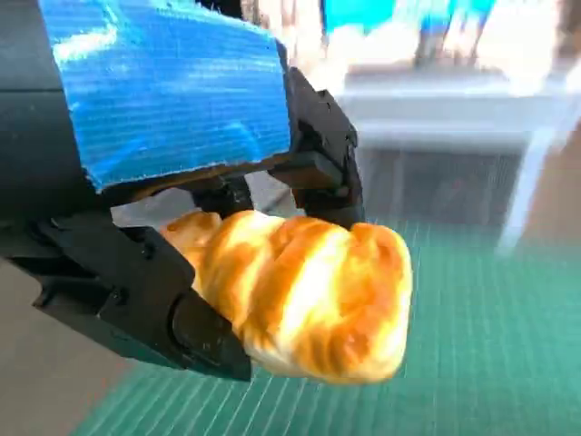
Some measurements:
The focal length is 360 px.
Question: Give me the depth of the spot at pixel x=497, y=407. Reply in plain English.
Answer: The range from the camera to the spot at pixel x=497, y=407 is 17.5 centimeters.

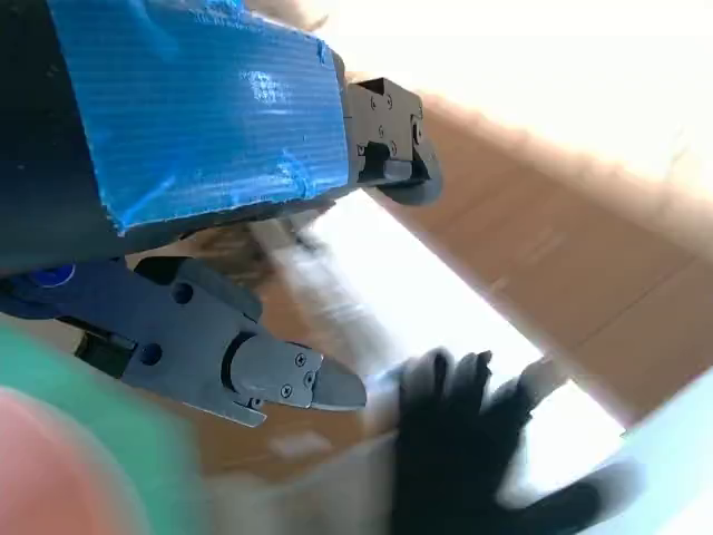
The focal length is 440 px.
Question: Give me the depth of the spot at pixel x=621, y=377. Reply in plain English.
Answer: The range from the camera to the spot at pixel x=621, y=377 is 160.6 centimeters.

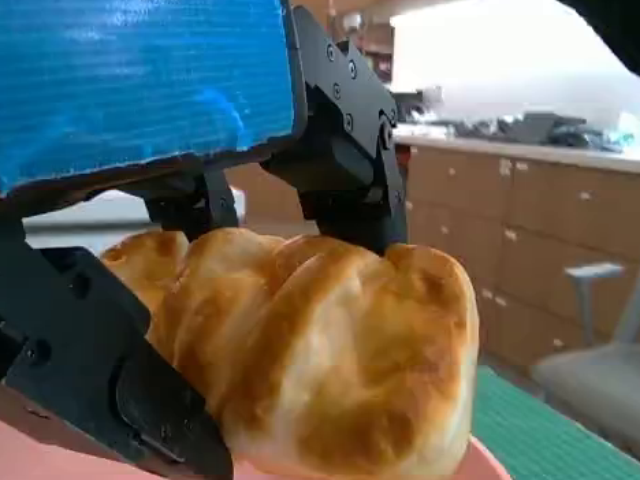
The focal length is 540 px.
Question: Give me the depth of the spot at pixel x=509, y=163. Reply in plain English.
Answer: The range from the camera to the spot at pixel x=509, y=163 is 212.9 centimeters.

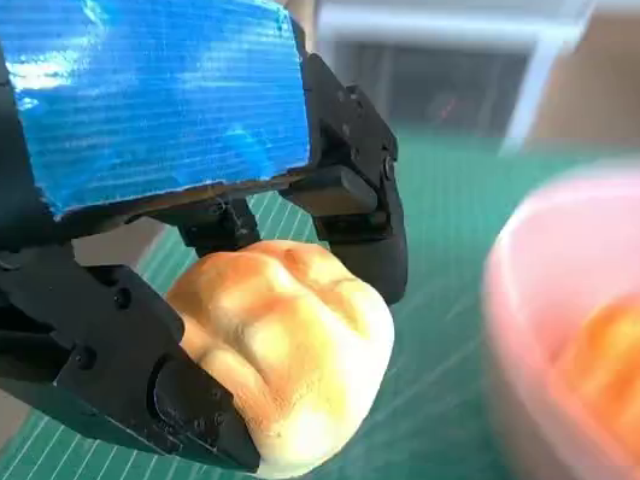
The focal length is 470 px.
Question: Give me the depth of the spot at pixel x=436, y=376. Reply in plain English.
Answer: The range from the camera to the spot at pixel x=436, y=376 is 23.0 centimeters.

